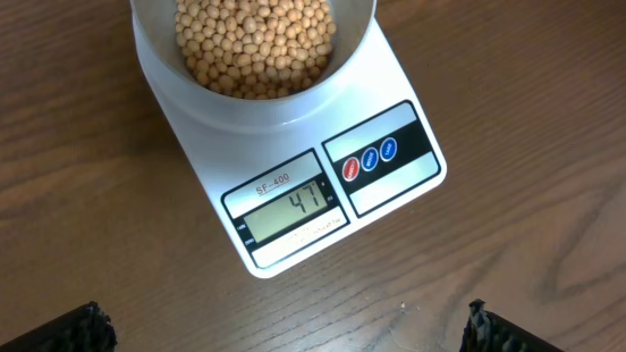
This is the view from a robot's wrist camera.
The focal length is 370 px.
Can you estimate how long the display at (298, 204) is? Answer in centimeters.
5.1

would the display at (298, 204) be more than 3.5 centimetres across
No.

